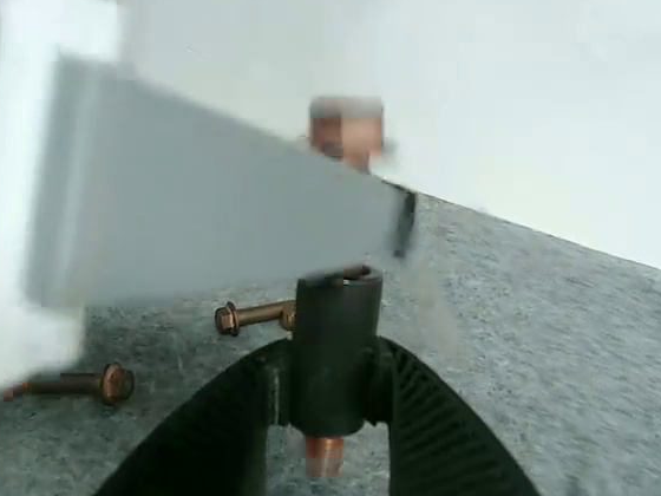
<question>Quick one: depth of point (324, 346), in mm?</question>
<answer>approx. 111 mm</answer>
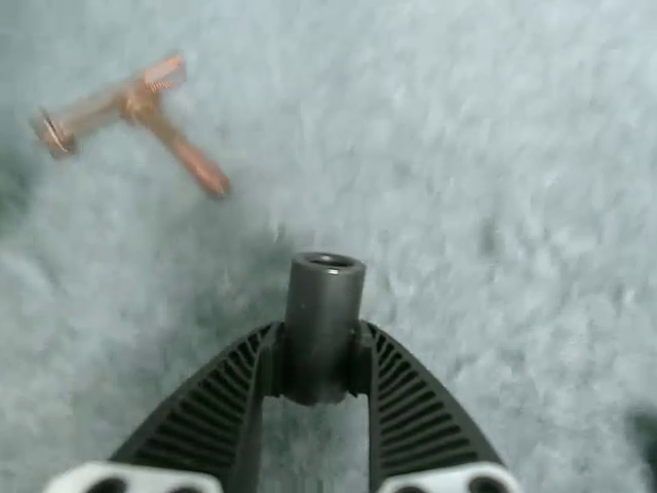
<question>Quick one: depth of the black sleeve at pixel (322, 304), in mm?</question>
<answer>approx. 109 mm</answer>
